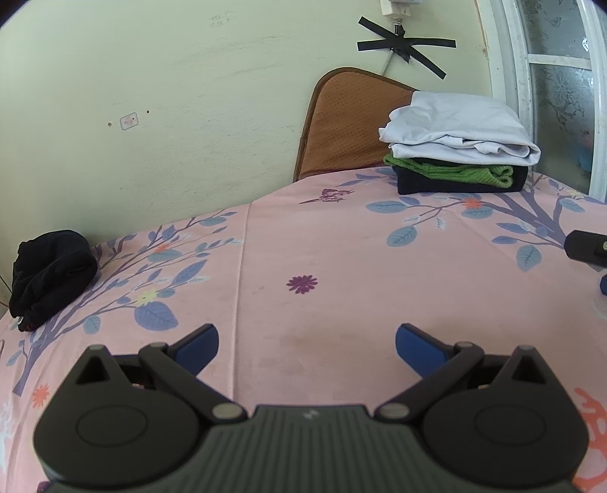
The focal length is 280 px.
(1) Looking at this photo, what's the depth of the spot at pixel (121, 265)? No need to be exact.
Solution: Approx. 37 cm.
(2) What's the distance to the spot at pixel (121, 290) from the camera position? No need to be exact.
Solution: Approx. 30 cm.
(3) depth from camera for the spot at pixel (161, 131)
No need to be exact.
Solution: Approx. 40 cm.
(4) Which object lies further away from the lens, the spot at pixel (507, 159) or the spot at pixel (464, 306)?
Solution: The spot at pixel (507, 159).
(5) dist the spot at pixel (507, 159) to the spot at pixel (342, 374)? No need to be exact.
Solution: Approx. 32 cm.
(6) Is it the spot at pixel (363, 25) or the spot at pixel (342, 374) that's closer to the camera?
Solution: The spot at pixel (342, 374).
